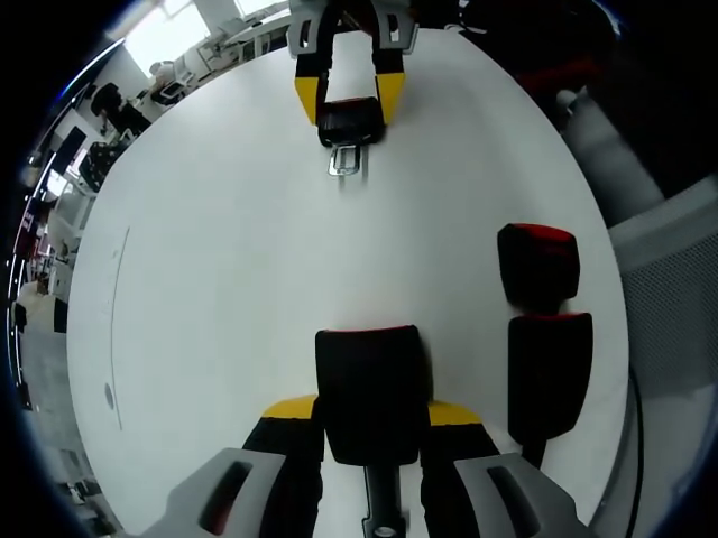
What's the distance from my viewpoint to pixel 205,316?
15 centimeters
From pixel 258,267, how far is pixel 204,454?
17 centimeters
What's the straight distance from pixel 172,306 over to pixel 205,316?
5 centimeters
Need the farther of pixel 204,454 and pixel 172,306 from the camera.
pixel 172,306
